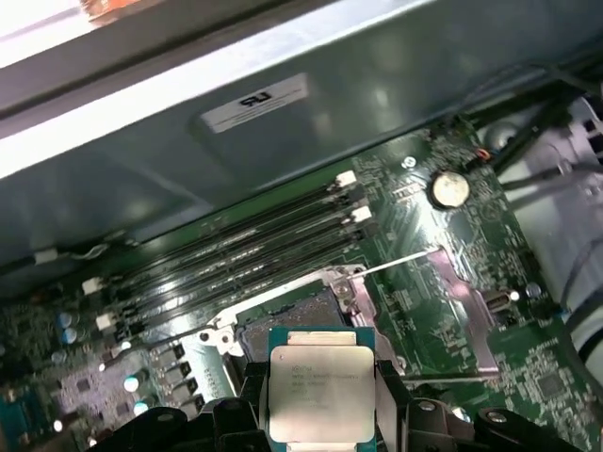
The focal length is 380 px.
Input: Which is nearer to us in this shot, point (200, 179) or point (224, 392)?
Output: point (200, 179)
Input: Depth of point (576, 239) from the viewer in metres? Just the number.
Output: 0.226
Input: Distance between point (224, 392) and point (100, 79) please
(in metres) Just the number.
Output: 0.185
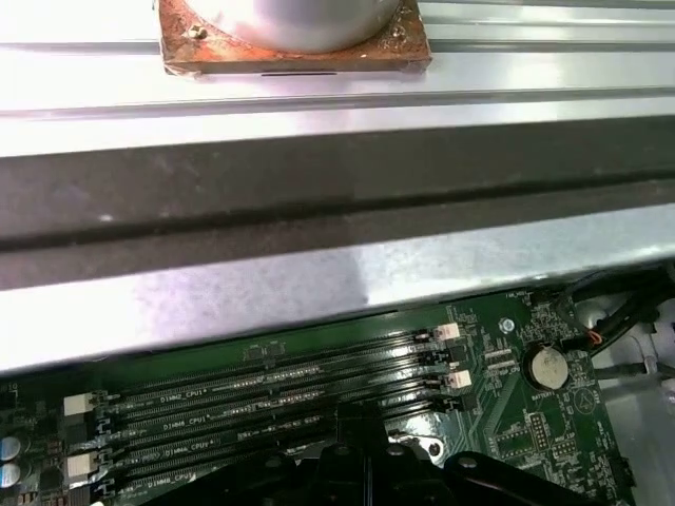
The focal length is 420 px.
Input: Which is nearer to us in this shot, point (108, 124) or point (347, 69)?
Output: point (108, 124)
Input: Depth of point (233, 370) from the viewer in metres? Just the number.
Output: 0.175
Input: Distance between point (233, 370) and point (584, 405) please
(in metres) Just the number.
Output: 0.172
